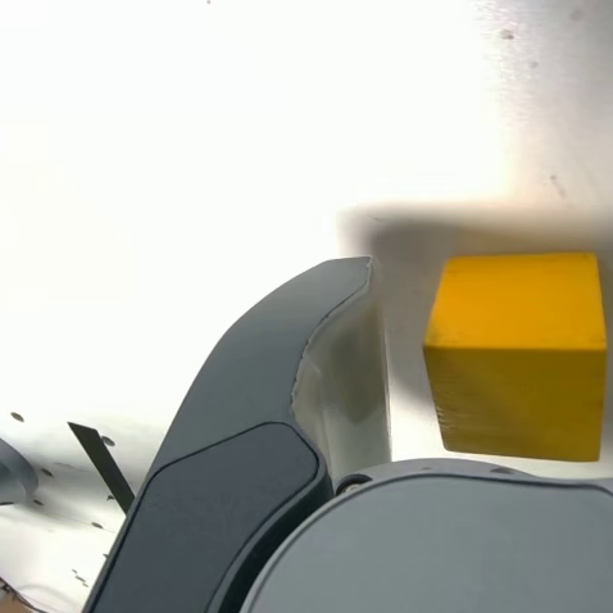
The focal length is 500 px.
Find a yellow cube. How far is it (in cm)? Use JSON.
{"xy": [514, 352], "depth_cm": 10.8}
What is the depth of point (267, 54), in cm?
12.4
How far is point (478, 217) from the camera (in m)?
0.137
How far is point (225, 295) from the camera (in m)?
0.185
